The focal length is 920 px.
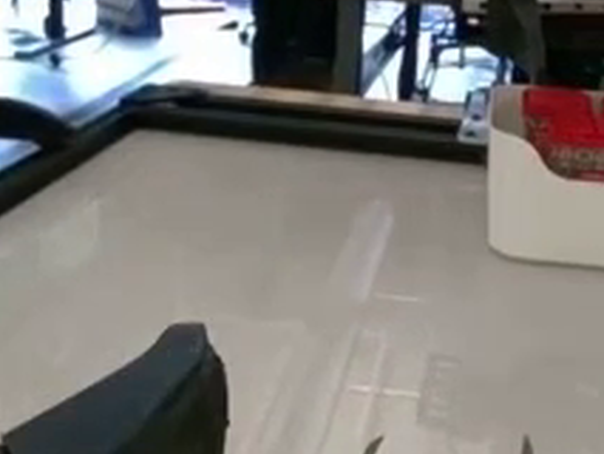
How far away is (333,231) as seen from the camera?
49.0cm

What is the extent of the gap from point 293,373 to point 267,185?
0.19 metres

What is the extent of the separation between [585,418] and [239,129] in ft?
1.11

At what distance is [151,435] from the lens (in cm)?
8.3

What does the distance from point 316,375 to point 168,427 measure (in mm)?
290

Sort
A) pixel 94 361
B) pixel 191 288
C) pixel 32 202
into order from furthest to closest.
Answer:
1. pixel 32 202
2. pixel 191 288
3. pixel 94 361

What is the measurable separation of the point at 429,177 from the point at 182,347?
1.535 feet

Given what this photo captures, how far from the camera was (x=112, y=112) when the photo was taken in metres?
0.62

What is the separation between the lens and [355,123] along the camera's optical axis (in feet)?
2.05

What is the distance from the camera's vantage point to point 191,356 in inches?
3.85

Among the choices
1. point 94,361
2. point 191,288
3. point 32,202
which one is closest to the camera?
point 94,361

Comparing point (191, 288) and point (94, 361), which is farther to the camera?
point (191, 288)

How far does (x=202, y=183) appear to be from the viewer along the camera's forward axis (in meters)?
0.54

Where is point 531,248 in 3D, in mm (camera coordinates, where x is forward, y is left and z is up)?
(473, -121, -11)

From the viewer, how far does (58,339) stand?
0.40 m

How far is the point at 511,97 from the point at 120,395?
19.30 inches

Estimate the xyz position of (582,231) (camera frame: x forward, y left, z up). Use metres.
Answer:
(0.465, -0.146, -0.002)

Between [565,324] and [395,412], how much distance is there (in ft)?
0.35

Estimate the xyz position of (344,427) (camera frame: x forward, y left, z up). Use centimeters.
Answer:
(34.6, -1.7, -7.5)

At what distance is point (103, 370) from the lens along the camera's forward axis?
37.7cm

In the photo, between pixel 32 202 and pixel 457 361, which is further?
pixel 32 202

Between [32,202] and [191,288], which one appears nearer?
[191,288]

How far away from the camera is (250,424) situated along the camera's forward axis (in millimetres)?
346
